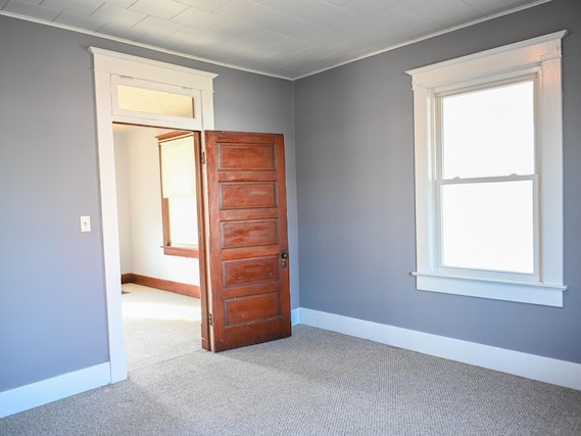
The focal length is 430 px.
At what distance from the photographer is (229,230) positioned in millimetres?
4098

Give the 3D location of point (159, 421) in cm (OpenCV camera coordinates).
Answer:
(-84, 131, 276)

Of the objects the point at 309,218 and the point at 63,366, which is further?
the point at 309,218

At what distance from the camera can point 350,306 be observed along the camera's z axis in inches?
173

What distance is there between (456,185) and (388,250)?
0.86 m

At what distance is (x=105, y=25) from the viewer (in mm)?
3189

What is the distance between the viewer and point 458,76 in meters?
3.51

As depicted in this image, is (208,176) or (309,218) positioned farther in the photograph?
(309,218)

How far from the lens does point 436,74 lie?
3.64 m

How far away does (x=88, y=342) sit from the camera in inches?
130

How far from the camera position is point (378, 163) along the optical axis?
4095 millimetres

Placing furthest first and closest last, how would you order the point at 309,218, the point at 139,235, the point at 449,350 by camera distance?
1. the point at 139,235
2. the point at 309,218
3. the point at 449,350

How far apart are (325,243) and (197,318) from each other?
1902 millimetres

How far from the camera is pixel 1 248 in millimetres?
2924

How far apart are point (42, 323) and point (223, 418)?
148 centimetres

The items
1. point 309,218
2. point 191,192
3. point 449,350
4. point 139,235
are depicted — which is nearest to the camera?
point 449,350

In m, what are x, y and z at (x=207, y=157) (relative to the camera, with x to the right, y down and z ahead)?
(-0.76, -0.56, 3.97)

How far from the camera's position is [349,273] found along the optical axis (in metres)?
4.40

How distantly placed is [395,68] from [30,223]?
10.7ft

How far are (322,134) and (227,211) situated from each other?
53.1 inches

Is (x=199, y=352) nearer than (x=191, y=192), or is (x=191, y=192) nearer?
(x=199, y=352)

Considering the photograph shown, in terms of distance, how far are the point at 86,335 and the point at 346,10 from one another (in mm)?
3110

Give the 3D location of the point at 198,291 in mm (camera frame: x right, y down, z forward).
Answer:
(-1345, 1075, 6285)
